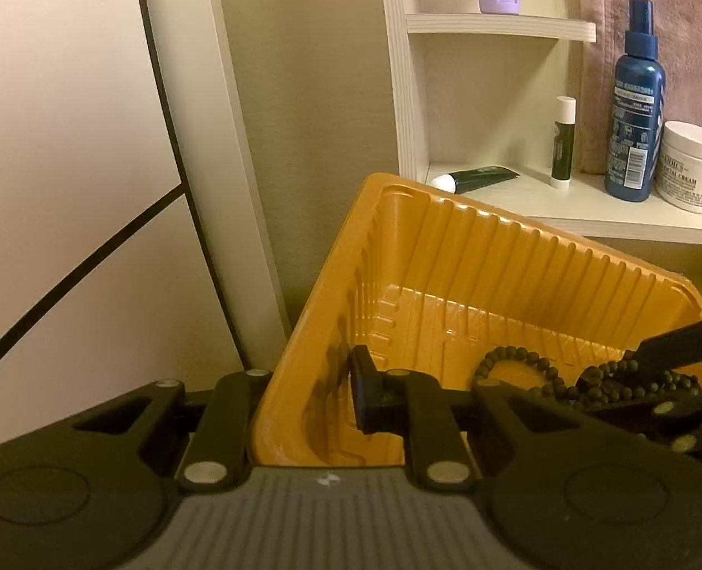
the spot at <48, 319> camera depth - 223 millimeters
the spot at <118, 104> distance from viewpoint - 264 millimeters
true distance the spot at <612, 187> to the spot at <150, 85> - 391 millimeters
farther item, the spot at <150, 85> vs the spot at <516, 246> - The spot at <150, 85>
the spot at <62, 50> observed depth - 199 millimeters
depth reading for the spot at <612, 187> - 272 millimeters
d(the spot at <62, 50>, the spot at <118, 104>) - 70 millimeters
